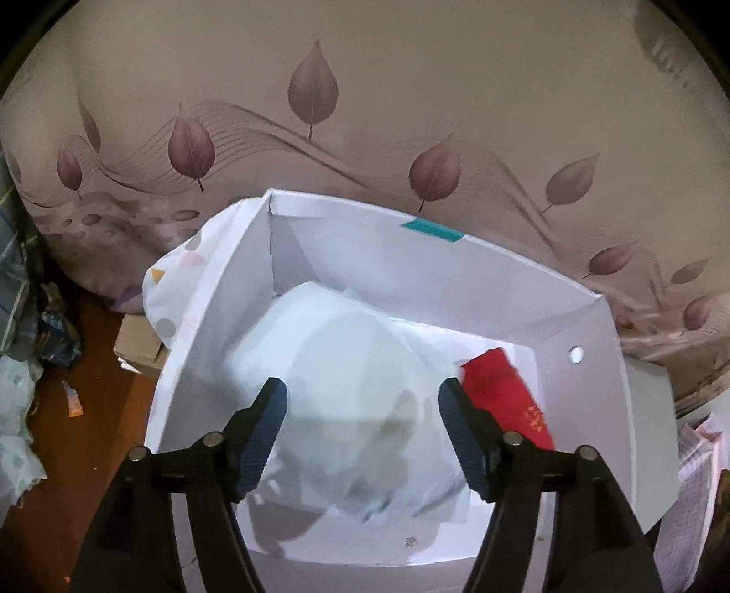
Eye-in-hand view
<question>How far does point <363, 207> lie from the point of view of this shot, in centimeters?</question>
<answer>Approximately 16.4 cm</answer>
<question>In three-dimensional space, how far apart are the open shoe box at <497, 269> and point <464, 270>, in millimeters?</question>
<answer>Approximately 26 mm</answer>
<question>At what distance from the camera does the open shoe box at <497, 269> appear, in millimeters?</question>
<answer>Approximately 190 mm</answer>
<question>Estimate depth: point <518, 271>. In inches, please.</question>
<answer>Approximately 7.4 in</answer>
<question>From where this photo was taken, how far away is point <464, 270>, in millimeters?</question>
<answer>Approximately 196 mm</answer>
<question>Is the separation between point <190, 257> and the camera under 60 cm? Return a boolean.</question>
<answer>True</answer>
